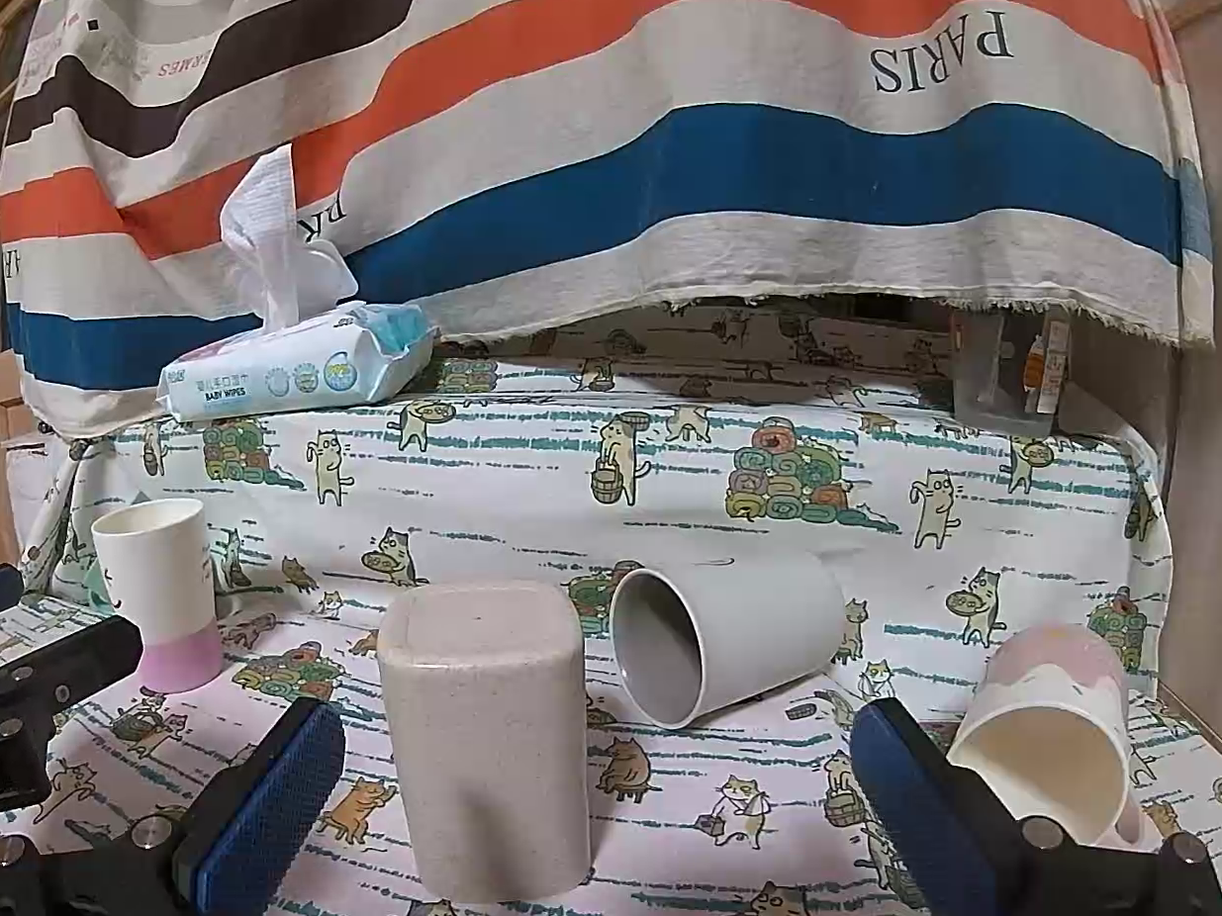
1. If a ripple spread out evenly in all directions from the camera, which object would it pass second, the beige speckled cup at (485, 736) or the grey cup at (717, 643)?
the grey cup
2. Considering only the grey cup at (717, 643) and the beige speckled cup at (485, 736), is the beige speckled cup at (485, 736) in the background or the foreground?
the foreground
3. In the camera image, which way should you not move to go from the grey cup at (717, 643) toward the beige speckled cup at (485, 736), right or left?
right
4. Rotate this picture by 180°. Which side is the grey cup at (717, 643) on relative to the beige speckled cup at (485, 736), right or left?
left
